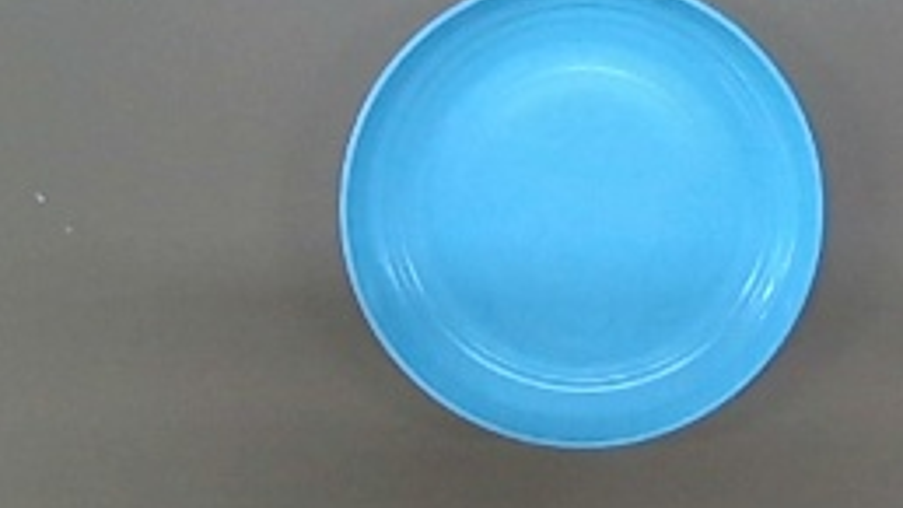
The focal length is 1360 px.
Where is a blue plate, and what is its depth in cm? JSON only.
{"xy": [582, 162], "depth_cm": 57.1}
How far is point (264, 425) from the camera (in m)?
0.585
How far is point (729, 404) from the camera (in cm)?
58.9
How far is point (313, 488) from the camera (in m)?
0.588
